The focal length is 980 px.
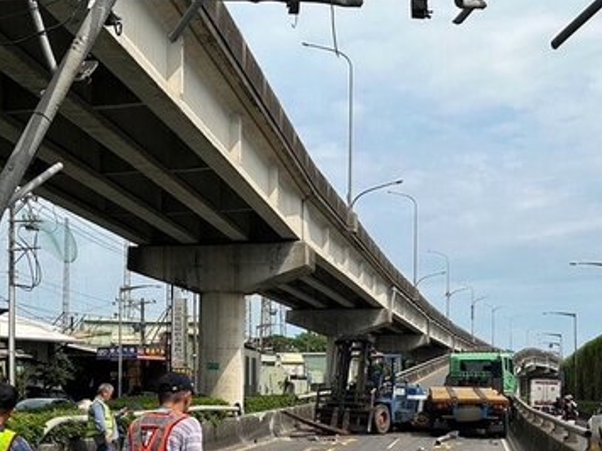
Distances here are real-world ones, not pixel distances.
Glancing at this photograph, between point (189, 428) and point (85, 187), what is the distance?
19.5 meters

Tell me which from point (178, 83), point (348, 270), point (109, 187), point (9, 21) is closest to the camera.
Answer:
point (9, 21)

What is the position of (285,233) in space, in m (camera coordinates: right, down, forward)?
(-0.44, 0.24, 28.51)

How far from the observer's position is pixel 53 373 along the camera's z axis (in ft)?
148

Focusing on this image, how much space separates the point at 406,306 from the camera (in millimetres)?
53826

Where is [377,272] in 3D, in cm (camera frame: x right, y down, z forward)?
(338, 209, 4351)

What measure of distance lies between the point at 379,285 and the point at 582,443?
90.8 feet

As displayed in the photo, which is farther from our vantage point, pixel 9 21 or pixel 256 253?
pixel 256 253

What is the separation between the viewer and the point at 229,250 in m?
31.1

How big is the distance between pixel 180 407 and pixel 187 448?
298mm

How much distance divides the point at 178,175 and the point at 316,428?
13.5 meters

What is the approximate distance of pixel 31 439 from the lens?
1480cm

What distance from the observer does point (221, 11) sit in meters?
17.6

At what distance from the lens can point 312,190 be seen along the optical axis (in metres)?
29.0

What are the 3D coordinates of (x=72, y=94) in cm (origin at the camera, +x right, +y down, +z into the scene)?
(-375, -213, 1639)

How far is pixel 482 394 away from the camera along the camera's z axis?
32.8 m

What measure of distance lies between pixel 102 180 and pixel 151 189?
263cm

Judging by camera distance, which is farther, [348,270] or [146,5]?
[348,270]

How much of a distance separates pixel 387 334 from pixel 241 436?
134ft

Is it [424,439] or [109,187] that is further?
[424,439]

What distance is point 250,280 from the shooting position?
30231mm

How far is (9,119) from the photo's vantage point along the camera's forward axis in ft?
57.3

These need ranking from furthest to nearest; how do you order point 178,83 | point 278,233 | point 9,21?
1. point 278,233
2. point 178,83
3. point 9,21
